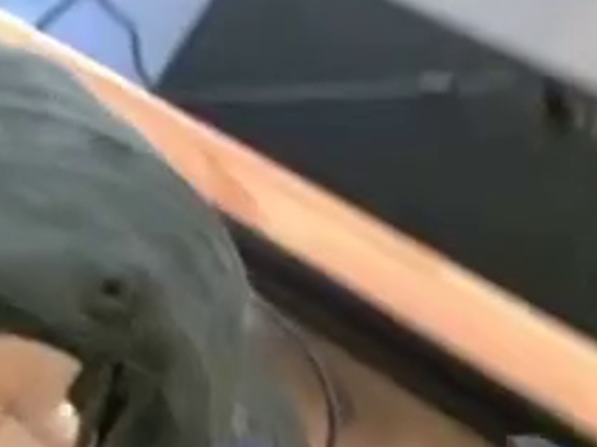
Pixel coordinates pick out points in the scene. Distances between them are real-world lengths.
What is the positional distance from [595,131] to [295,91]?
0.809 feet

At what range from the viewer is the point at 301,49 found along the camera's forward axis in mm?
799

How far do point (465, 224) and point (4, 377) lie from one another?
0.415m

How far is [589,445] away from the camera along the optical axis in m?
0.282

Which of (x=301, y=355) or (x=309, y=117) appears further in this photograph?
(x=309, y=117)

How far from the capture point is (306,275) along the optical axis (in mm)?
341

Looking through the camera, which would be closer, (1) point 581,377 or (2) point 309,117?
(1) point 581,377

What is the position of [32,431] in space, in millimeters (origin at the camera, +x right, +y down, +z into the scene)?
(-106, 83, 363)

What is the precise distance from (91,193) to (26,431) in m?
0.215

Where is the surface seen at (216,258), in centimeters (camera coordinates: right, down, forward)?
(-1.7, 0.8, 19.8)

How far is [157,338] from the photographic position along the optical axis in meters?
0.181

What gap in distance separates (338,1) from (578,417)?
57.7cm

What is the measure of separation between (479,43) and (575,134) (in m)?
0.111

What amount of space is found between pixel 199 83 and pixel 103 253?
0.660 metres

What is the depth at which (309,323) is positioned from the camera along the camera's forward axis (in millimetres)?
338

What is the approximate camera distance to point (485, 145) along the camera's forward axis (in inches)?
28.27

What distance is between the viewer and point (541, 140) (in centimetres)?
70.6

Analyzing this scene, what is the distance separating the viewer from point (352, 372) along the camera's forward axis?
326 millimetres

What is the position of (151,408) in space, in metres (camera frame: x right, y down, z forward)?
(-0.030, 0.038, 0.188)

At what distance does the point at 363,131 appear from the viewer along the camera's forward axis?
754 millimetres
